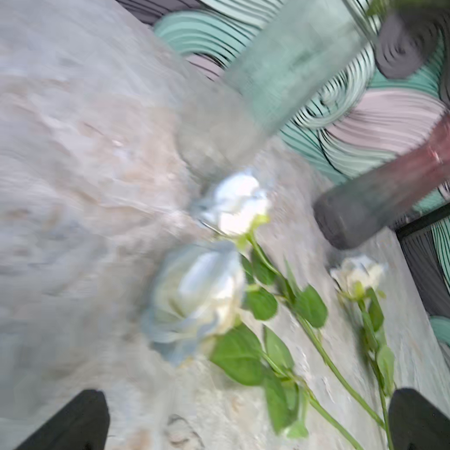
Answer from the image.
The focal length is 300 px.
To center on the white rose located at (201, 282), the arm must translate left.
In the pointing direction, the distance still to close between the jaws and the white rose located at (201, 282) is 0.098 meters.
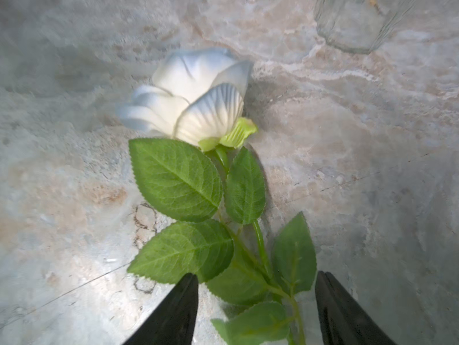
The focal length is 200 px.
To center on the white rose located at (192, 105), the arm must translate left.
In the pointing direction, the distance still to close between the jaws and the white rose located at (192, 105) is 0.053 meters.
